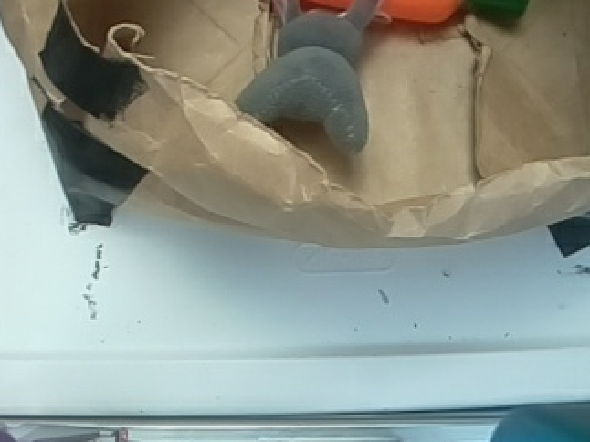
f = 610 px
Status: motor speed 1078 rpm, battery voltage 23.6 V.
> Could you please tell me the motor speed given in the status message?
The motor speed is 1078 rpm.
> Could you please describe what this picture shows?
A crumpled brown paper container patched with black tape sits on a white surface, holding a gray curved object along with orange and green items.
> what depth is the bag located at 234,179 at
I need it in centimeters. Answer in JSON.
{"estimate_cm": 17.5}
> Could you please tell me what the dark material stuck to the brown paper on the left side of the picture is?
Black tape
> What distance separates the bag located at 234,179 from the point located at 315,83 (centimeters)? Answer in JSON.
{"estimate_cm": 9.5}
